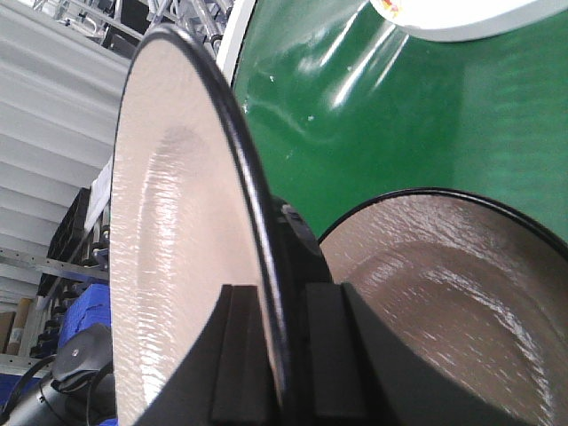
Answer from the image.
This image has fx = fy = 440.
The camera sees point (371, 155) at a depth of 60.5 cm.
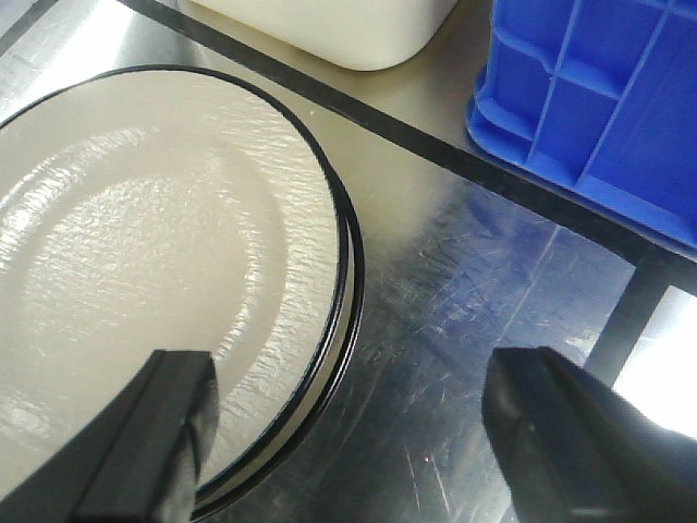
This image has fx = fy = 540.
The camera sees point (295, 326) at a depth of 23.6 cm.
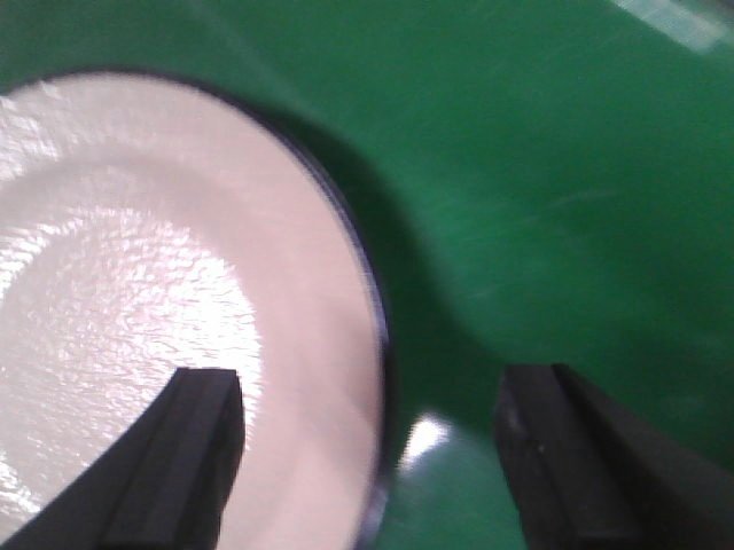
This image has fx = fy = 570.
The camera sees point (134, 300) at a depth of 22.1 cm.
